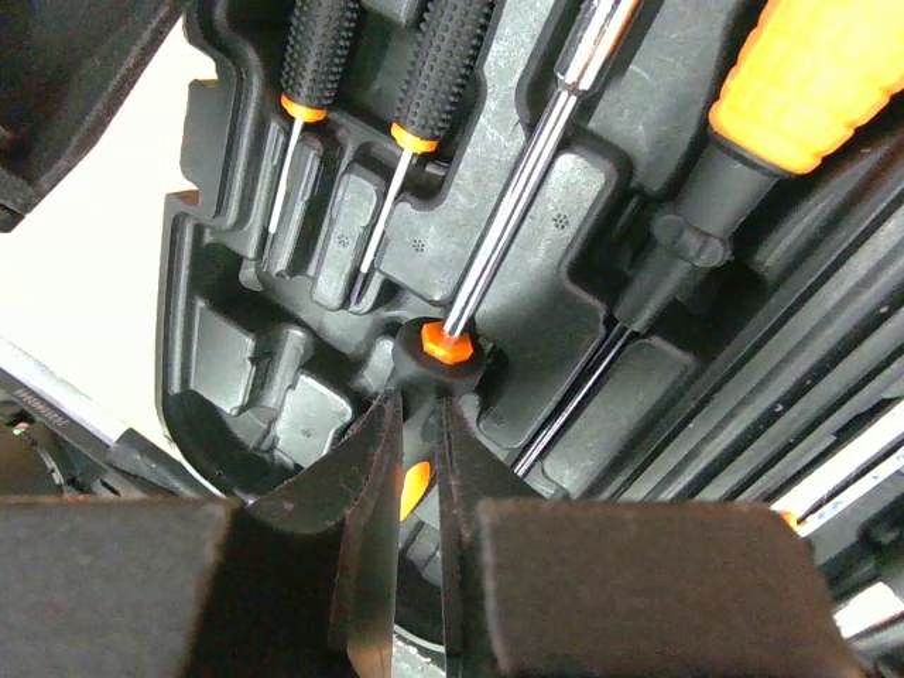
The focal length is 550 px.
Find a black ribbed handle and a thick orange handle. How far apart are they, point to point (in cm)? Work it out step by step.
Black ribbed handle: at (321, 31), depth ≈ 11.0 cm
Thick orange handle: at (821, 64), depth ≈ 8.3 cm
Difference in the image plane ≈ 8.5 cm
Depth difference = 11.0 - 8.3 = 2.7 cm
Total distance = sqrt(difference in the image plane^2 + depth difference^2) = sqrt(8.5^2 + 2.7^2) = 8.9 cm
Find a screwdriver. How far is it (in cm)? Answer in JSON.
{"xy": [454, 27], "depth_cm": 9.9}
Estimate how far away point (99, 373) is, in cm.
23.9
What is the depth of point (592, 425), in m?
0.135
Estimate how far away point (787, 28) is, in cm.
8.3
